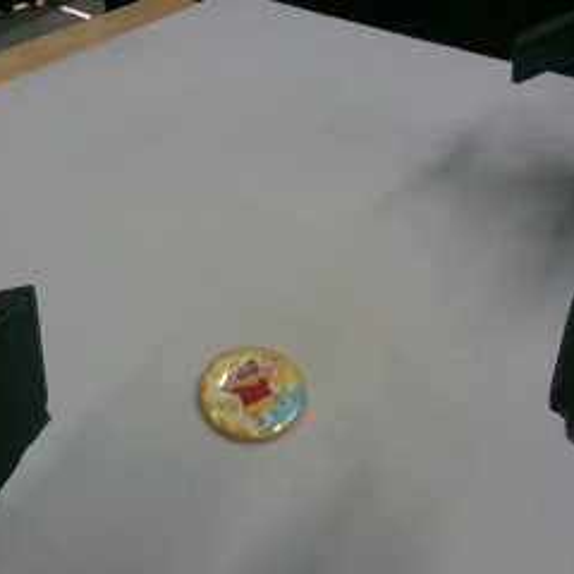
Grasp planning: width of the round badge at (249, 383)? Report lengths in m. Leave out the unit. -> 0.043
